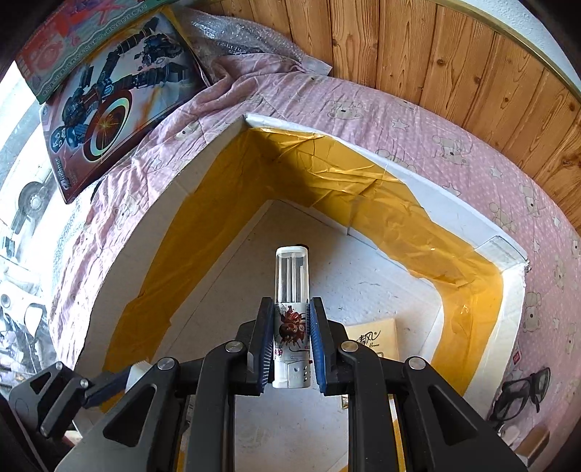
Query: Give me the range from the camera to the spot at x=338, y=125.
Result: I'd say 28.3 cm.
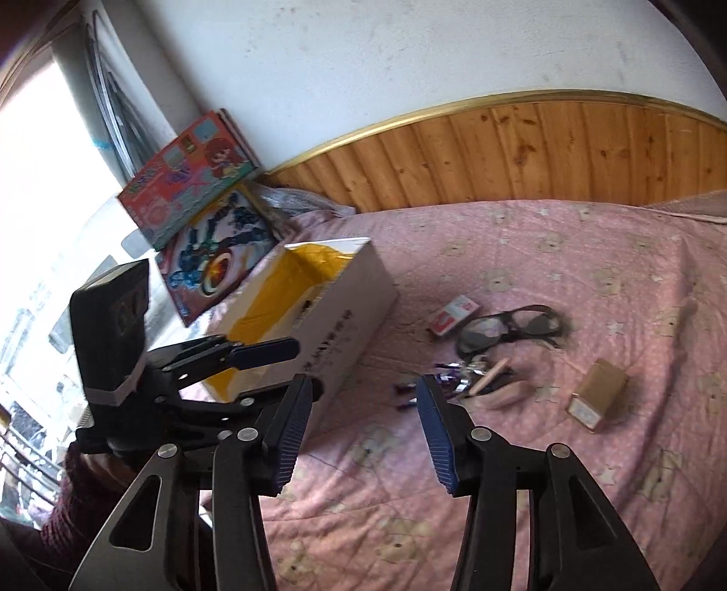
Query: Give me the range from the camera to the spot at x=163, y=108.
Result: I'd say 63.2 cm.
